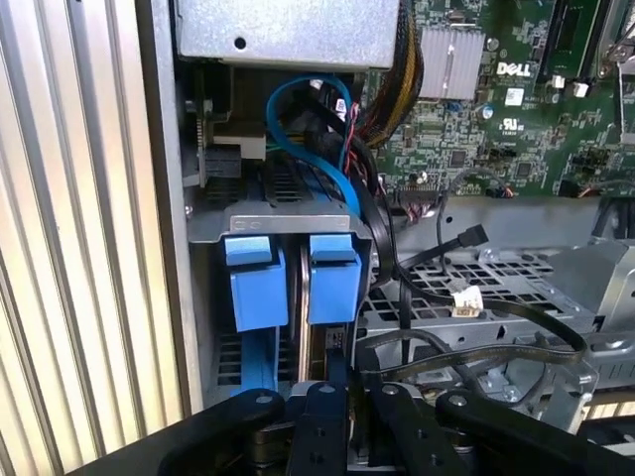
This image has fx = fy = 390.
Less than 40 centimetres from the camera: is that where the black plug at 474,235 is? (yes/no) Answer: yes
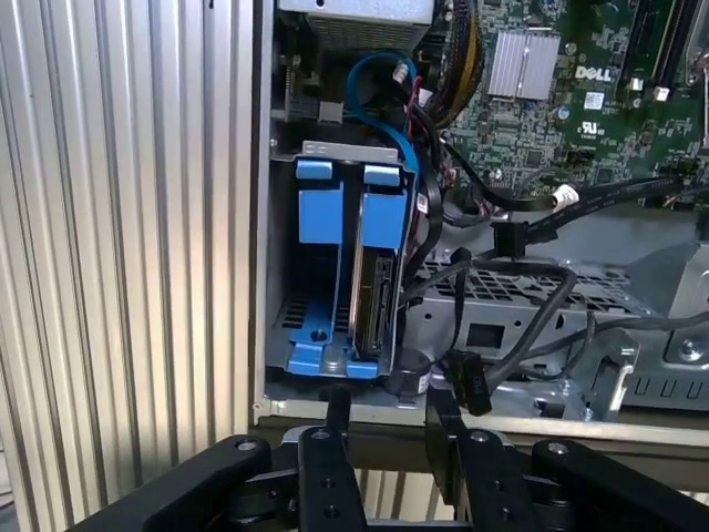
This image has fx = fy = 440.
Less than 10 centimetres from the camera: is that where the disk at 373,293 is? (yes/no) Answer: no
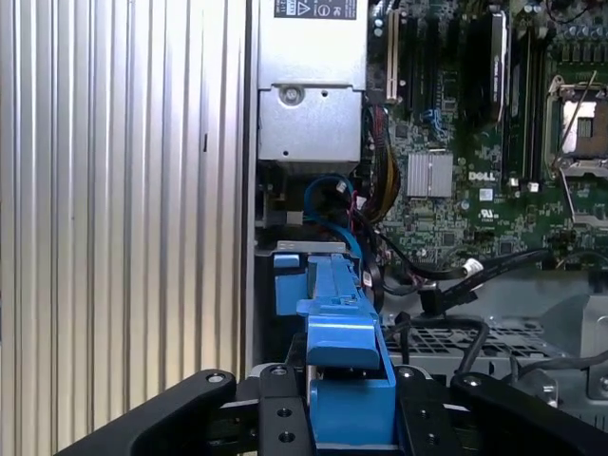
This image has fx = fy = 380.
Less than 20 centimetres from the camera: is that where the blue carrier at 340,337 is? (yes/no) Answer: yes
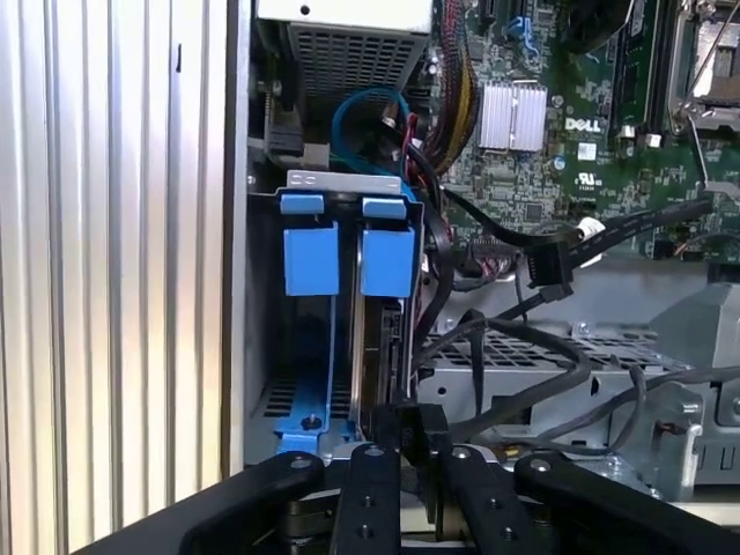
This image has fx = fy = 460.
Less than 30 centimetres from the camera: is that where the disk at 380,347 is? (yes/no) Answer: yes
